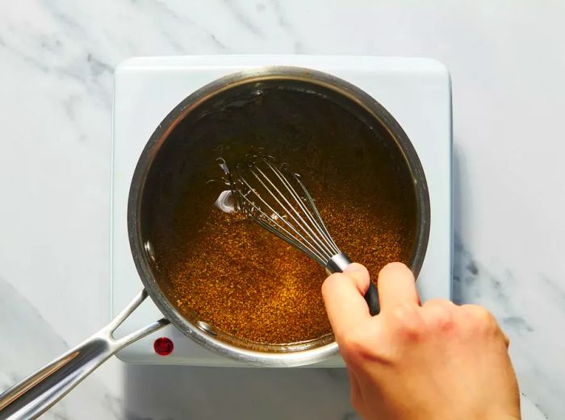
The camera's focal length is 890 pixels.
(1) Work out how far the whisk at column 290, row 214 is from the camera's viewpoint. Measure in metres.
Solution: 0.388 m.
